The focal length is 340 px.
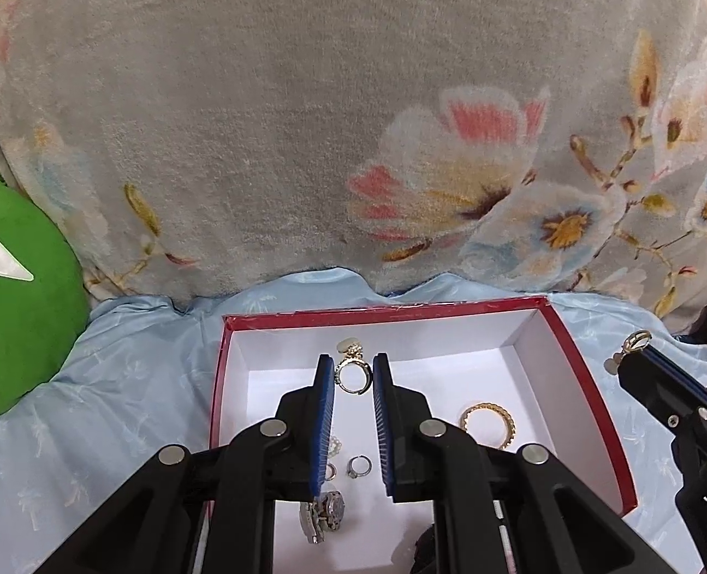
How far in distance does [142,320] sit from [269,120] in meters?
0.31

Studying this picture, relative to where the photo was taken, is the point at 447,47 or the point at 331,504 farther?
the point at 331,504

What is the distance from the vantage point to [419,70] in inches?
8.13

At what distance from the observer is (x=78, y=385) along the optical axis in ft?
0.97

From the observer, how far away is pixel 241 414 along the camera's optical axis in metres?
0.29

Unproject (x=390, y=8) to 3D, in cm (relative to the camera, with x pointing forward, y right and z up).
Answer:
(16.9, 2.6, 18.9)

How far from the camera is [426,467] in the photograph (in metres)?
0.07

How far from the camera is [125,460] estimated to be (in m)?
0.25

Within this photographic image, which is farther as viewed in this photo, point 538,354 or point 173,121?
point 538,354

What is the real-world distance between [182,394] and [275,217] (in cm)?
20.9

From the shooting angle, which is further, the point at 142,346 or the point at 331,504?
the point at 142,346

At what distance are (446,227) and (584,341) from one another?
26.0 cm

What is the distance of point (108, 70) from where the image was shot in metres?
0.18

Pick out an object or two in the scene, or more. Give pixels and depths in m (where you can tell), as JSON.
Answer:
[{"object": "gold ring", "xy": [489, 419]}, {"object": "red box", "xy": [582, 370], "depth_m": 0.263}, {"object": "grey flowered blanket", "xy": [352, 113], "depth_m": 0.238}, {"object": "gold earring", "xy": [352, 374]}]

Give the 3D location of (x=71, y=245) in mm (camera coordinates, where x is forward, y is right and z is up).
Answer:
(339, -388, 54)

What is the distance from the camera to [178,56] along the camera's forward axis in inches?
7.35

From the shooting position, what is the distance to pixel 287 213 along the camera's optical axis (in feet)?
1.05

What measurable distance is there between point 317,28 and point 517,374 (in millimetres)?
398
